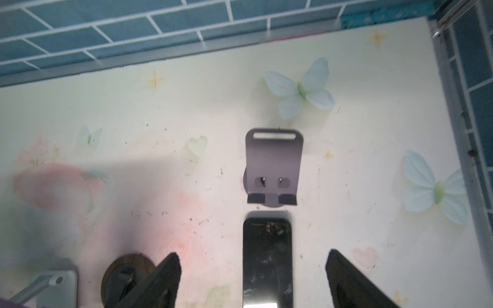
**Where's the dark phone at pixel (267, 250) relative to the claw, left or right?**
Right

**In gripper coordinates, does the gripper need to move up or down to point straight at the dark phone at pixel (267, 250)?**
Down

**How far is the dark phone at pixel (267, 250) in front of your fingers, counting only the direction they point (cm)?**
11 cm

